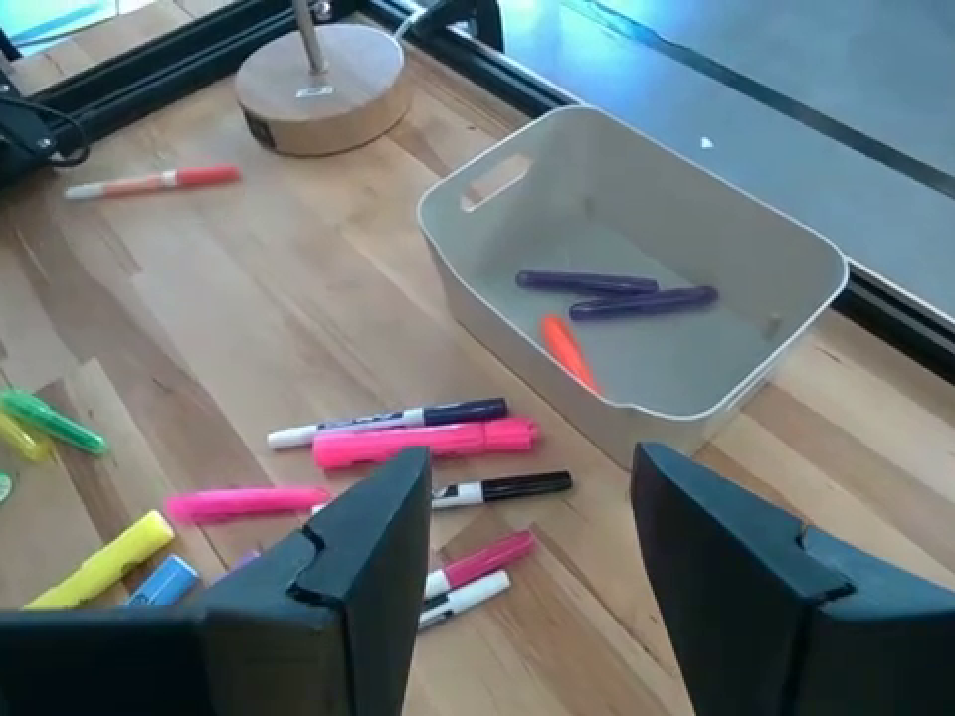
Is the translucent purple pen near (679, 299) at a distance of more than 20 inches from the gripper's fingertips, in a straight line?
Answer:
no
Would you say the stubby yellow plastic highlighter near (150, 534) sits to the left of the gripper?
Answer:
yes
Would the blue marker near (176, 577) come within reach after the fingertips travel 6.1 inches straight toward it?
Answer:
no
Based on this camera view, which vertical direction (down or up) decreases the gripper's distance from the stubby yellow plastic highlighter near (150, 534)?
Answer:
down
